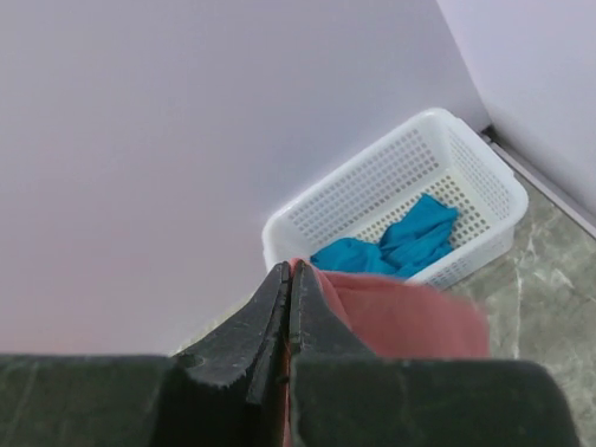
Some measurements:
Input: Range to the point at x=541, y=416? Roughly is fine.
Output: 3 centimeters
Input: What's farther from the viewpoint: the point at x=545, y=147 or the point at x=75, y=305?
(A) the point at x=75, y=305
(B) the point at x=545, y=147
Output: A
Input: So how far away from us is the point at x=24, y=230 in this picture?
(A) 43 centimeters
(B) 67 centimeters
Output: B
